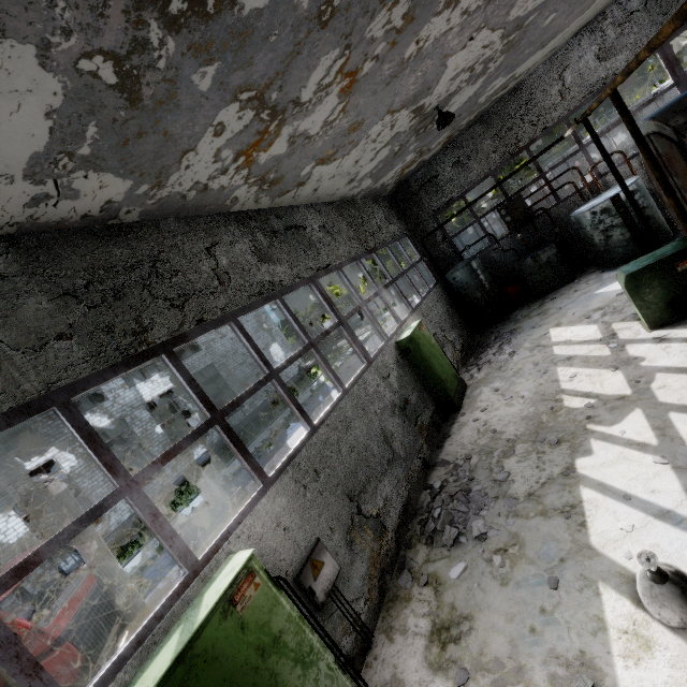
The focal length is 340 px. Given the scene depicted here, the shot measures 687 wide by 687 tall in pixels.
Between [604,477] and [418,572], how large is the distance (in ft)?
10.2

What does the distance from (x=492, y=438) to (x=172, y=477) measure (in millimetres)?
25712

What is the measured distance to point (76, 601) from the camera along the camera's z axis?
7012mm

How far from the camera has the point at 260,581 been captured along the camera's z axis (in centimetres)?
370

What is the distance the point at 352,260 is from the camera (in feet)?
32.1

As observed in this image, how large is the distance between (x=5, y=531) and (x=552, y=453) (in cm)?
2677

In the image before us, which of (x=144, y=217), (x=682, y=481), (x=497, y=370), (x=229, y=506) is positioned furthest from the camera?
(x=229, y=506)

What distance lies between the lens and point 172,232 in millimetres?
5531

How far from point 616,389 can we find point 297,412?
5808mm

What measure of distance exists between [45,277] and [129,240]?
4.11ft

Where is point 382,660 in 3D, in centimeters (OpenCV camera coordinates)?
(52, 417, 452)

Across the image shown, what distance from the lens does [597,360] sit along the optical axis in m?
7.45

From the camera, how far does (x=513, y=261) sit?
554 inches

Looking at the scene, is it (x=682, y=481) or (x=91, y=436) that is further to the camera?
(x=682, y=481)

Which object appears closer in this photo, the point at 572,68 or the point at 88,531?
the point at 88,531

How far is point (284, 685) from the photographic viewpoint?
11.3ft

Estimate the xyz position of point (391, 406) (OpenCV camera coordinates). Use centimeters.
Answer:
(109, 144, 786)

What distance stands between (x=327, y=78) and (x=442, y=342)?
8.70m

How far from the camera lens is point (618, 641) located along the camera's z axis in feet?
10.7

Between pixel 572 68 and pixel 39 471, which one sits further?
pixel 39 471

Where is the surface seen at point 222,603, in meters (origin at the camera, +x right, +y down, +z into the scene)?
(-1.18, 2.54, 3.36)

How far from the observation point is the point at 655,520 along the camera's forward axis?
3.99 metres

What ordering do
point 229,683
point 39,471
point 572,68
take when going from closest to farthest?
point 229,683, point 572,68, point 39,471
